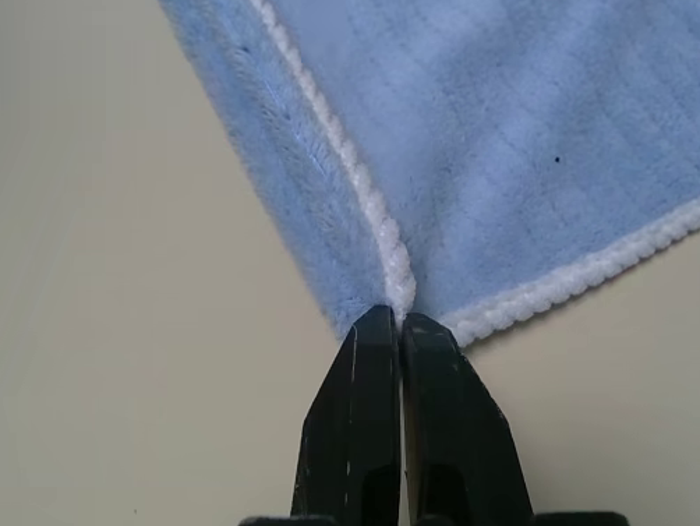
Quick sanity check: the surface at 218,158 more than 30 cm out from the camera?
No.
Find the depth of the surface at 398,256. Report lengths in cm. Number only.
14.1
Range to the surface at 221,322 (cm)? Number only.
15.6
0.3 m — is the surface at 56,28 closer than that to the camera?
Yes.
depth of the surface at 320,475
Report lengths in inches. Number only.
3.1
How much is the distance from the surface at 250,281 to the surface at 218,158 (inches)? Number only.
1.7
